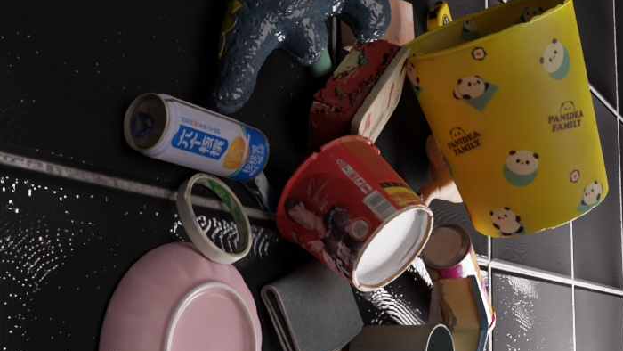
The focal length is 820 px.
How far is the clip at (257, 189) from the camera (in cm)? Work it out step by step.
Opposite edges: (253, 177), (271, 211)
Actual size parallel to the image plane ≈ 3.8 cm
Apparent size = √((271 - 253)² + (211 - 177)²) = 38 px
Depth = focal length · actual size / apparent size = 820 · 3.8 / 38 = 82.0 cm
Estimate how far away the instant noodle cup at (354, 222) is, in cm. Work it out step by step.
Opposite edges: (301, 164), (409, 266)
Actual size parallel to the image plane ≈ 15.1 cm
Apparent size = √((409 - 301)² + (266 - 164)²) = 149 px
Depth = focal length · actual size / apparent size = 820 · 15.1 / 149 = 83.1 cm
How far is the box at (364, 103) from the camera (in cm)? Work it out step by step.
Opposite edges: (380, 39), (311, 152)
Actual size parallel to the image plane ≈ 15.0 cm
Apparent size = √((380 - 311)² + (152 - 39)²) = 132 px
Depth = focal length · actual size / apparent size = 820 · 15.0 / 132 = 93.2 cm
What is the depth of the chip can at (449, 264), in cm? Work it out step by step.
Opposite edges: (454, 223), (490, 329)
Actual size parallel to the image plane ≈ 15.2 cm
Apparent size = √((490 - 454)² + (329 - 223)²) = 112 px
Depth = focal length · actual size / apparent size = 820 · 15.2 / 112 = 111.3 cm
